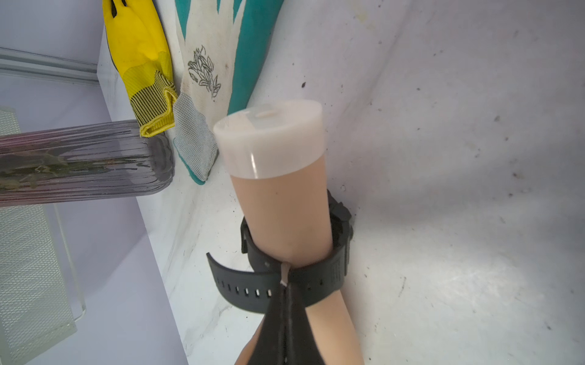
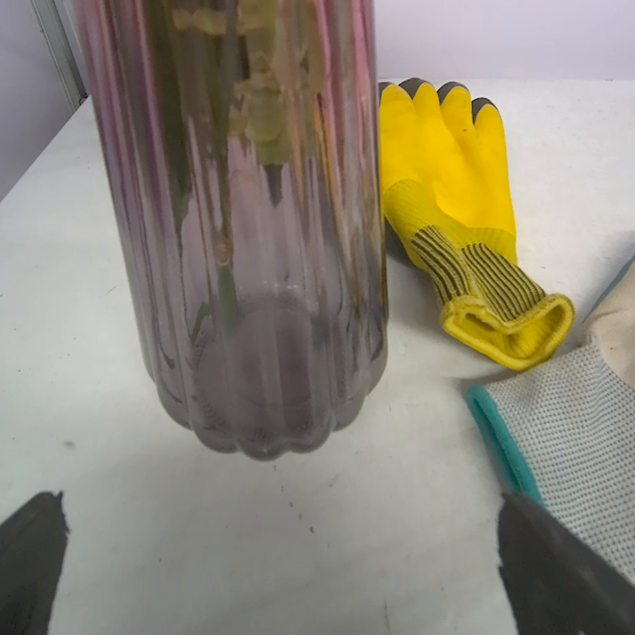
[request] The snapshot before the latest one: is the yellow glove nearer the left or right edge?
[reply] Left.
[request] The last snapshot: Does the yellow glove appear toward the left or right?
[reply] Right.
